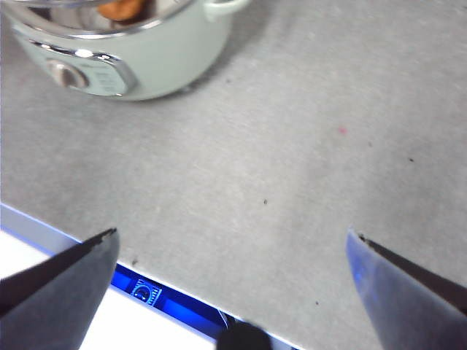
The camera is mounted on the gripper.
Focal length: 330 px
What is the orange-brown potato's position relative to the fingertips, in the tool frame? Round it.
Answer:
It's 5 inches to the left, 4 inches up and 11 inches forward.
